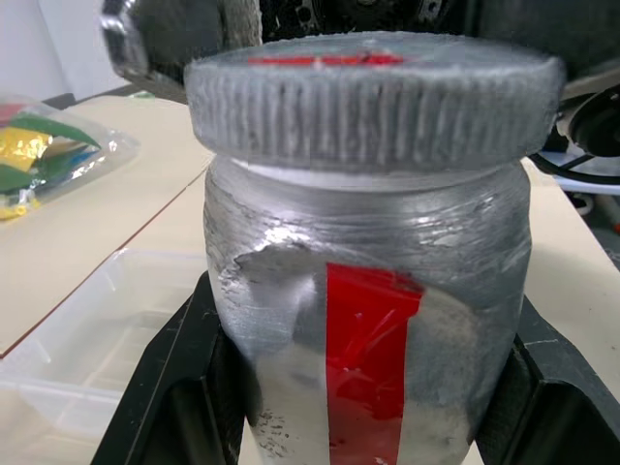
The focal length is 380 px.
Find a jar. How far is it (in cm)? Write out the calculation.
Pixel: (368, 320)
Opposite edges: (206, 248), (530, 248)
Size in the image = 530 - 206 = 324 px
Actual size ≈ 5.0 cm
Distance = focal length · actual size / size in the image = 380 · 5.0 / 324 = 5.9 cm
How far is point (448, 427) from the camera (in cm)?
6.2
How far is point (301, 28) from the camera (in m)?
0.087
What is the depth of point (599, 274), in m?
0.244
